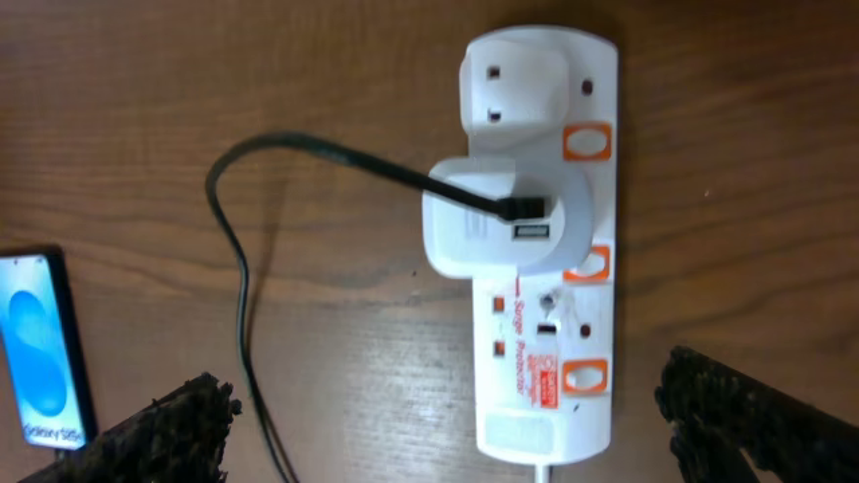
Prompt: How should I move, left or right, to get my gripper in line with the phone?
A: right
B: left
Response: B

Prompt: Still short of the phone after the jaws advance 0.4 m straight ahead?
A: No
B: Yes
Response: A

